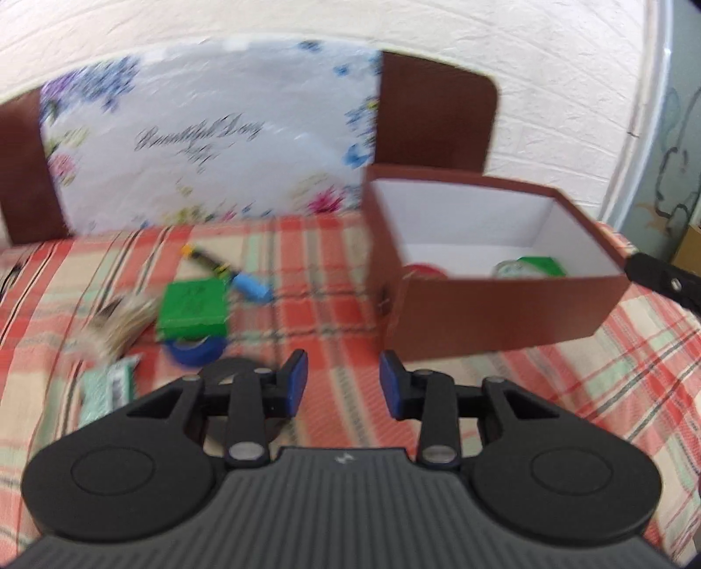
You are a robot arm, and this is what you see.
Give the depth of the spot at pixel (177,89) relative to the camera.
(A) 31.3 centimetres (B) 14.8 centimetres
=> A
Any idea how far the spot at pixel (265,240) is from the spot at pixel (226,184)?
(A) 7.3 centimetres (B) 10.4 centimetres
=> B
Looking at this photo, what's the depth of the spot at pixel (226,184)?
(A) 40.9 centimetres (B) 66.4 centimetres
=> A
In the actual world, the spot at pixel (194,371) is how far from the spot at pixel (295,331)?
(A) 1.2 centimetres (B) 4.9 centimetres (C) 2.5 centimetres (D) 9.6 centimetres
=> D
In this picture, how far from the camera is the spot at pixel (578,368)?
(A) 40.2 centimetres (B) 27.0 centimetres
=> B
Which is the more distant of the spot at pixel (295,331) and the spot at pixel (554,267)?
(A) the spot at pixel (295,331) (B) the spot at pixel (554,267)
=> B
